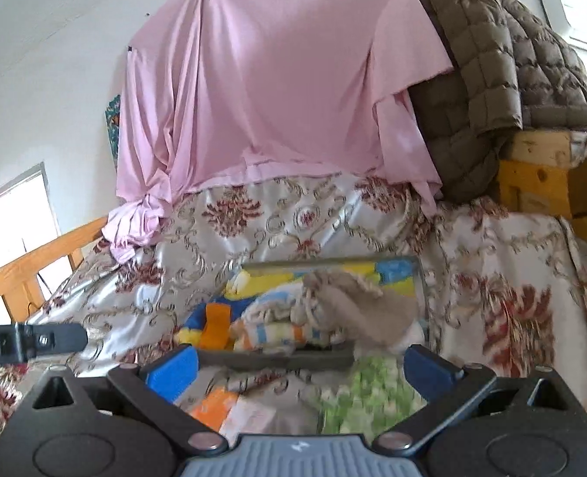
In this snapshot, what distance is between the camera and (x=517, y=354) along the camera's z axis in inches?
11.09

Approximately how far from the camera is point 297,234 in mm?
704

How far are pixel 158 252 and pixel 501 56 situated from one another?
91.4 centimetres

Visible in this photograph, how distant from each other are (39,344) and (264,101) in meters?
1.080

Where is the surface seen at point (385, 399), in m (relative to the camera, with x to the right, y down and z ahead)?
(0.084, 0.145, 0.259)

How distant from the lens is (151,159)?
1.171 metres

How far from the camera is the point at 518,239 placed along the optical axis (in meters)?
0.430

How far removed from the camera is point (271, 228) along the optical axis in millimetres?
739

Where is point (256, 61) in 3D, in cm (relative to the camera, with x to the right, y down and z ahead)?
(-13.7, -65.2, 105.5)

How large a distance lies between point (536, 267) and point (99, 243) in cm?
102.5

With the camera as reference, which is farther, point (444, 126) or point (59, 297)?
point (444, 126)

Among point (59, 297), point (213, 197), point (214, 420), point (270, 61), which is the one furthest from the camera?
point (270, 61)

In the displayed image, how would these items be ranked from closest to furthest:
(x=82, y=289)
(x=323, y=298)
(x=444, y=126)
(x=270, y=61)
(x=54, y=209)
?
(x=323, y=298) → (x=82, y=289) → (x=444, y=126) → (x=270, y=61) → (x=54, y=209)

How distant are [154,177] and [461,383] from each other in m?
1.243

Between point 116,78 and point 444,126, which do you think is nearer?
point 444,126

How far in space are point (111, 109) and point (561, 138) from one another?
155.7 cm

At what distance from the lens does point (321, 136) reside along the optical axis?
3.522 ft

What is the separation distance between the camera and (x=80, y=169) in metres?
1.285

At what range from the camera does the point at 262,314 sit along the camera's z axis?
1.417 feet

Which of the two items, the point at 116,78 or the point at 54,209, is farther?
the point at 54,209

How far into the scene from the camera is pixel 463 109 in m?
0.691

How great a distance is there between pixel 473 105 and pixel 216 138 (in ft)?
2.770

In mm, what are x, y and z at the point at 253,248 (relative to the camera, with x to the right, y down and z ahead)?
(-88, 21, 710)
